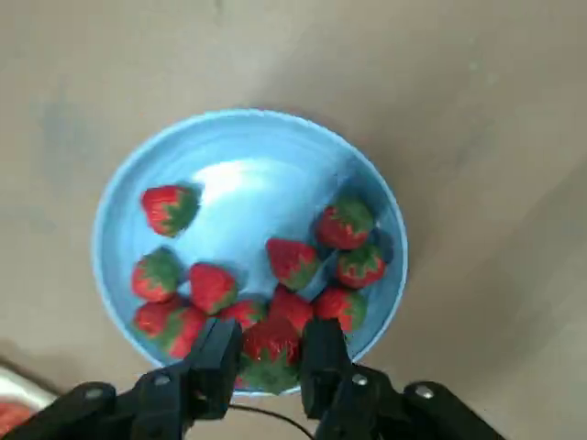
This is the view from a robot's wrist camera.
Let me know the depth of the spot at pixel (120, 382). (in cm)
28.1 centimeters
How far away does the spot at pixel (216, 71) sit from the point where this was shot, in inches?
8.4 inches
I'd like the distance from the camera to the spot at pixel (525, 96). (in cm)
22.3 centimeters
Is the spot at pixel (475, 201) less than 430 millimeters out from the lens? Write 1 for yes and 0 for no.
1
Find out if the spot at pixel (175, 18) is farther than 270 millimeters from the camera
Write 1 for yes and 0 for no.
0
